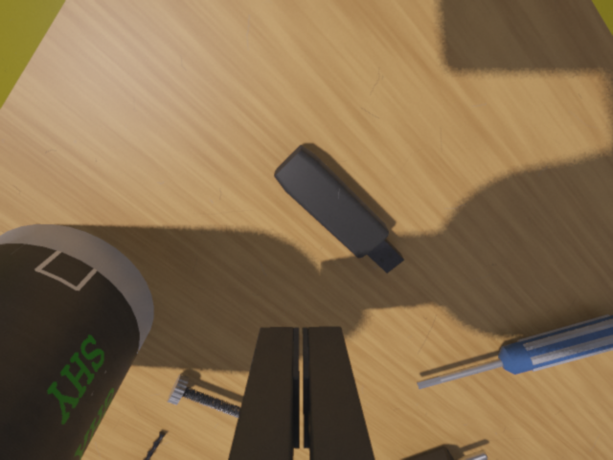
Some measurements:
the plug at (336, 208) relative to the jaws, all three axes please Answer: 1.2 centimeters right; 3.9 centimeters up; 2.5 centimeters forward
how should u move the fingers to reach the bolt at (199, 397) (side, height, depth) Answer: 4.4 centimeters left; 5.0 centimeters down; 3.9 centimeters forward
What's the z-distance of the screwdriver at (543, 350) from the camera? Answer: about 15.1 centimeters
